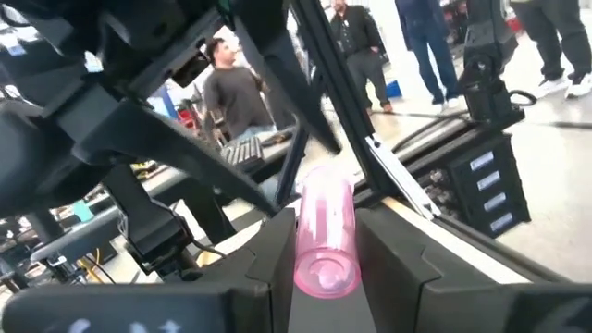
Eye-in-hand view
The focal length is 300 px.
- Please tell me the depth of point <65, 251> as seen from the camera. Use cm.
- 72.3 centimeters or so.
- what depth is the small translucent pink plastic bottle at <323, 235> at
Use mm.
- Roughly 100 millimeters.
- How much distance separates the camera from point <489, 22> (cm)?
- Somewhere near 45.6 centimeters.
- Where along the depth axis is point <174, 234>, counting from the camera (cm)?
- 44.8 centimeters.
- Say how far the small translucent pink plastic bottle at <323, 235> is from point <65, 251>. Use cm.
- Just about 86.8 centimeters.
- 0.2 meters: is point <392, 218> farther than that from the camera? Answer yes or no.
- yes
